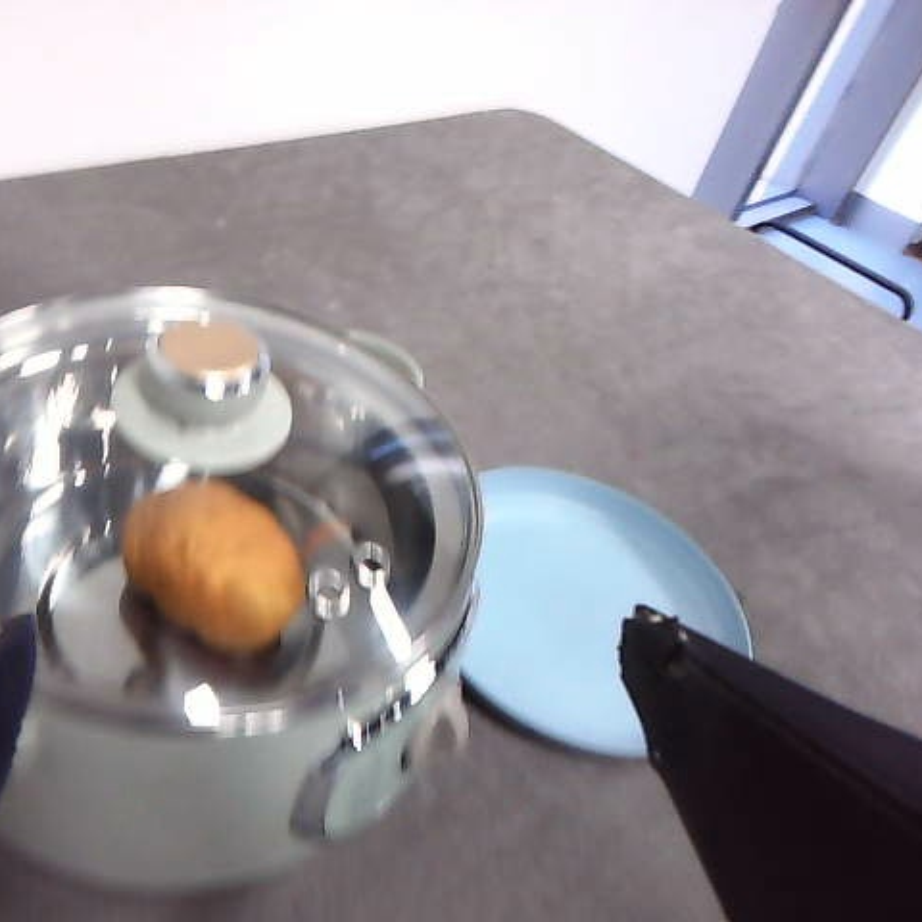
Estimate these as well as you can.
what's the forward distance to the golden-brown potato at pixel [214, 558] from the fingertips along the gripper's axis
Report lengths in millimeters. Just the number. 218
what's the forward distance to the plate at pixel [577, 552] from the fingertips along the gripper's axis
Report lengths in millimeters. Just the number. 382
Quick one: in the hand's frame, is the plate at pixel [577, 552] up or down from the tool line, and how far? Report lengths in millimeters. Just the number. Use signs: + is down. 175
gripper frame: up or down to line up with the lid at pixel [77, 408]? down
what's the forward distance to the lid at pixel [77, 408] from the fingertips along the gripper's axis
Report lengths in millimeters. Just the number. 283
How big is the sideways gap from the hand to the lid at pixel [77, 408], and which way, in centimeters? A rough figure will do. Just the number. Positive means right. -12
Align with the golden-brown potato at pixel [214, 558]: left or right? left
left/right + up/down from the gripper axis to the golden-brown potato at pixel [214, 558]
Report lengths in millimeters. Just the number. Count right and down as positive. -51, 96
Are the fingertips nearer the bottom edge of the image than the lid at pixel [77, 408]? yes
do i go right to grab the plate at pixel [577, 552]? yes
